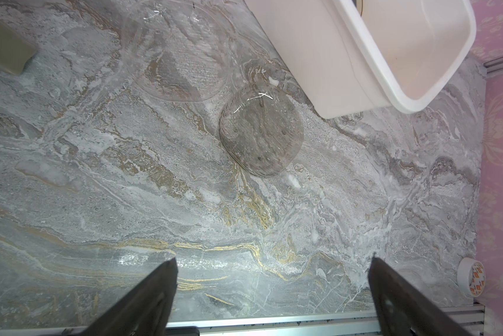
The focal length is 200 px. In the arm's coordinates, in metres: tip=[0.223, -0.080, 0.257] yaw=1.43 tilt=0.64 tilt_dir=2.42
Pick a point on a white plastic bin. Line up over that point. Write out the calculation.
White plastic bin: at (378, 52)
Going straight down, the gripper lands at: (212, 198)
Error right in the picture ≈ 0.158 m
Error up in the picture ≈ 0.166 m
Picture right, in the arm's axes = (cos(yaw), sin(yaw)) = (cos(1.43), sin(1.43)) = (0.140, 0.990)
Picture up, in the arm's axes = (-sin(yaw), cos(yaw)) = (-0.990, 0.140)
Move = error right · picture right + error up · picture up = 0.158 · (0.140, 0.990) + 0.166 · (-0.990, 0.140) = (-0.142, 0.180) m
Goal = tip + move = (0.223, -0.080) + (-0.142, 0.180) = (0.081, 0.100) m
Distance to move = √((-0.142)² + 0.180²) = 0.229 m
Already lined up (within 0.02 m)? 0.229 ≥ 0.02, so no
